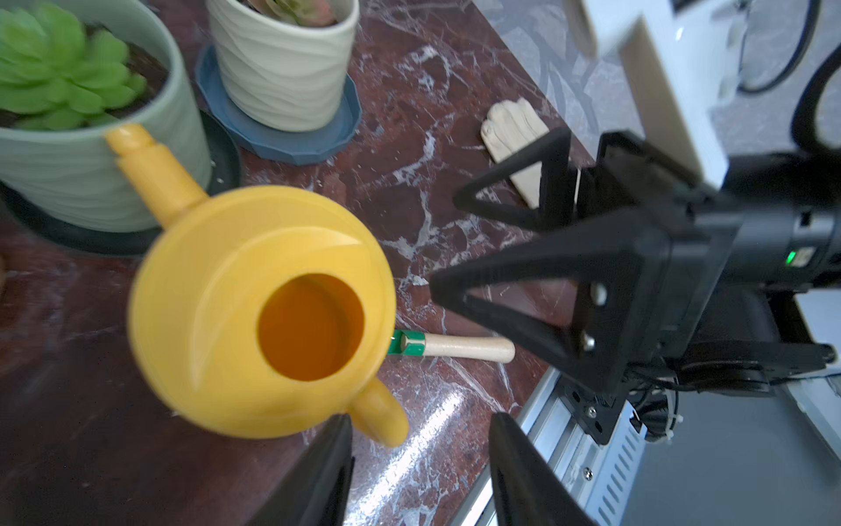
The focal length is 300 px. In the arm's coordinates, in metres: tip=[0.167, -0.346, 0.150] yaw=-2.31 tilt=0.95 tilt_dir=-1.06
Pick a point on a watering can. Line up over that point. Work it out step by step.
Watering can: at (264, 305)
Going straight down, the gripper lands at: (378, 420)
Offset right in the picture: about -0.053 m
Offset up in the picture: about 0.039 m
Picture right, in the arm's axes = (cos(yaw), sin(yaw)) = (cos(-2.31), sin(-2.31)) = (-0.674, -0.739)
Picture up, in the arm's axes = (-sin(yaw), cos(yaw)) = (0.739, -0.674)
Move = offset right * picture right + offset up * picture up = -0.053 * (-0.674, -0.739) + 0.039 * (0.739, -0.674) = (0.065, 0.013) m
New position = tip + move = (0.167, -0.346) + (0.065, 0.013) = (0.232, -0.333) m
Length of the move = sqrt(0.065^2 + 0.013^2) = 0.066 m
Lined up already (within 0.02 m)? 0.066 >= 0.02, so no
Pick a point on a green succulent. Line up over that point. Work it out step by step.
Green succulent: at (80, 70)
Going straight down, the gripper lands at: (378, 420)
Offset right in the picture: about -0.157 m
Offset up in the picture: about 0.147 m
Picture right, in the arm's axes = (cos(yaw), sin(yaw)) = (cos(-2.31), sin(-2.31)) = (-0.674, -0.739)
Picture up, in the arm's axes = (-sin(yaw), cos(yaw)) = (0.739, -0.674)
Move = offset right * picture right + offset up * picture up = -0.157 * (-0.674, -0.739) + 0.147 * (0.739, -0.674) = (0.214, 0.017) m
New position = tip + move = (0.167, -0.346) + (0.214, 0.017) = (0.381, -0.329) m
Length of the move = sqrt(0.214^2 + 0.017^2) = 0.215 m
Lined up already (within 0.02 m)? 0.215 >= 0.02, so no
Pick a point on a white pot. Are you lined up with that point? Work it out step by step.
White pot: at (281, 62)
Going straight down, the gripper lands at: (378, 420)
Offset right in the picture: about -0.075 m
Offset up in the picture: about 0.210 m
Picture right, in the arm's axes = (cos(yaw), sin(yaw)) = (cos(-2.31), sin(-2.31)) = (-0.674, -0.739)
Picture up, in the arm's axes = (-sin(yaw), cos(yaw)) = (0.739, -0.674)
Move = offset right * picture right + offset up * picture up = -0.075 * (-0.674, -0.739) + 0.210 * (0.739, -0.674) = (0.206, -0.086) m
New position = tip + move = (0.167, -0.346) + (0.206, -0.086) = (0.373, -0.432) m
Length of the move = sqrt(0.206^2 + (-0.086)^2) = 0.223 m
Lined up (within 0.02 m)? 0.223 >= 0.02, so no
